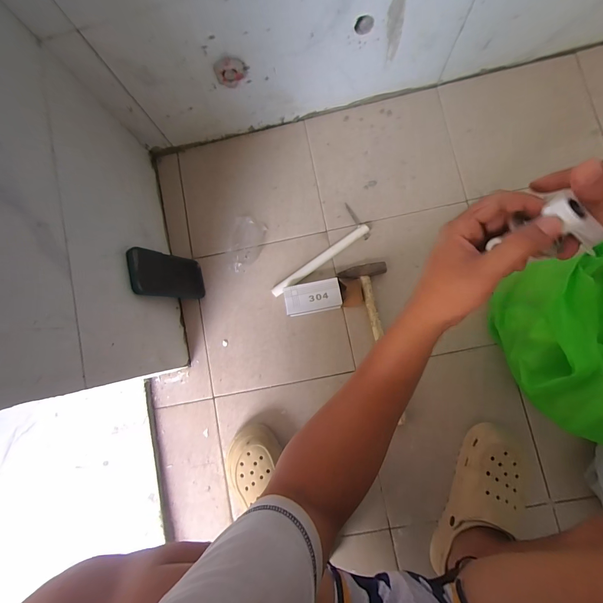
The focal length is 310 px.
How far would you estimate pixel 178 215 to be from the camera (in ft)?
2.23

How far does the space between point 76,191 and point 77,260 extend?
10.3cm

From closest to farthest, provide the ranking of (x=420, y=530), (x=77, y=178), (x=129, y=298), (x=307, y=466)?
(x=307, y=466), (x=77, y=178), (x=129, y=298), (x=420, y=530)

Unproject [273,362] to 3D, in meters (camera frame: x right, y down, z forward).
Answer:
(-0.058, 0.127, 0.631)

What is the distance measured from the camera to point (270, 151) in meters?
0.68

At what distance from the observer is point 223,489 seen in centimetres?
60.9

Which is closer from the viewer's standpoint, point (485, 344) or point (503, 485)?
point (503, 485)

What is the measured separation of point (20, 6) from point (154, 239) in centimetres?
34.0

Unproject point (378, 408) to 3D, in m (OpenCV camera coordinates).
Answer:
(0.077, 0.108, 0.308)

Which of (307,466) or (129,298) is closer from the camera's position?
(307,466)

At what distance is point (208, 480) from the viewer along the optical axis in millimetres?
614

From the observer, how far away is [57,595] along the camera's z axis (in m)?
0.23

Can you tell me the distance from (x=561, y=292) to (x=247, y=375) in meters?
0.55

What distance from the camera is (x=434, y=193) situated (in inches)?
25.78

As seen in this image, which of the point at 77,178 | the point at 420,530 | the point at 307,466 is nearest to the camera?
the point at 307,466

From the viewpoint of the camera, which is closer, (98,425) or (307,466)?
(307,466)

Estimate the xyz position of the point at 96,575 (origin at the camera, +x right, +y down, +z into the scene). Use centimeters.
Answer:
(-16.4, 21.9, 24.4)

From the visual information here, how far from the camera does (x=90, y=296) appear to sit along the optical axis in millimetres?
409

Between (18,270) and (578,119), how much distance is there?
3.248ft

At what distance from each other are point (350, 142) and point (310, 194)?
143 mm

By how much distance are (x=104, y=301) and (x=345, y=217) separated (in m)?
0.47

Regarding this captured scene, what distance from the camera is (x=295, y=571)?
0.24 meters

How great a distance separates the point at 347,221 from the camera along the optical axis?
0.65 metres
